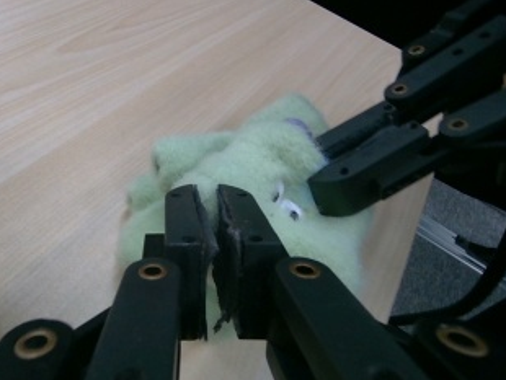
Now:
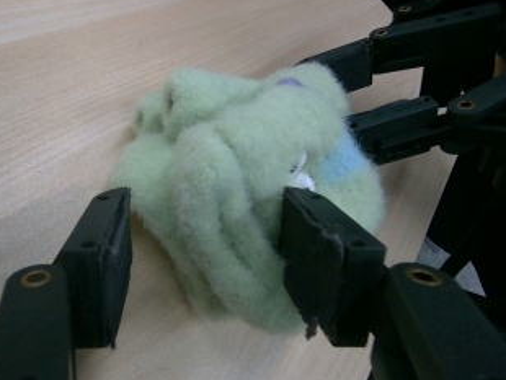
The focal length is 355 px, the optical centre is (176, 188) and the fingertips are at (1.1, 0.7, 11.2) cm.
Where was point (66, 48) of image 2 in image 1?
[67, 157]
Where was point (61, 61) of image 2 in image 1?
[65, 168]
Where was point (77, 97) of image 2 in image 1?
[81, 192]
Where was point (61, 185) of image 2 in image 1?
[81, 263]
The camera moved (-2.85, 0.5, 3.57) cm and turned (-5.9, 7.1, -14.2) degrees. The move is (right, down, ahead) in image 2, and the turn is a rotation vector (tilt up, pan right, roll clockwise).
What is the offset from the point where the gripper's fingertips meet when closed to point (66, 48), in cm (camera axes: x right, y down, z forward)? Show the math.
Same point in image 1: (67, 157)
Lens distortion: small
Corrected for the turn = (67, 157) rotated by (5.9, -7.1, 14.2) degrees = (31, 84)
Shift in y = 84 - 48 = 36 px
Pixels from centre = 84 - 188 = -104 px
Depth = (focal length * move down - pixels from centre * move ahead) / shift = (355 * 0.5 - (-104) * 3.57) / 36 = (177.5 - (-371.28)) / 36 = 548.78 / 36 = 15.2 cm
Right of the camera = (x - centre x) * depth / focal length = (66 - 176) * 15.2 / 355 = -4.7 cm
Down from the camera = (y - centre y) * depth / focal length = (48 - 188) * 15.2 / 355 = -6.0 cm
From the fingertips = (right, down, depth) - fingertips = (-4.7, -6.0, 15.2) - (1.1, 0.7, 11.2) = (-5.8, -6.7, 4.0) cm
Would the fingertips close on that exact spot? no
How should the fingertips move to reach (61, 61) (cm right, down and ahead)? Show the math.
Same point in image 1: (65, 168)
Lens distortion: small
Corrected for the turn = (65, 168) rotated by (5.9, -7.1, 14.2) degrees = (26, 95)
Shift in x = 26 - 61 = -35 px
Pixels from centre = 26 - 176 = -150 px
Depth = (focal length * move right - pixels from centre * move ahead) / shift = (355 * (-2.85) - (-150) * 3.57) / (-35) = (-1011.75 - (-535.5)) / (-35) = -476.25 / (-35) = 13.6 cm
Right of the camera = (x - centre x) * depth / focal length = (61 - 176) * 13.6 / 355 = -4.4 cm
Down from the camera = (y - centre y) * depth / focal length = (61 - 188) * 13.6 / 355 = -4.9 cm
From the fingertips = (right, down, depth) - fingertips = (-4.4, -4.9, 13.6) - (1.1, 0.7, 11.2) = (-5.5, -5.6, 2.4) cm
Would the fingertips close on that exact spot? no
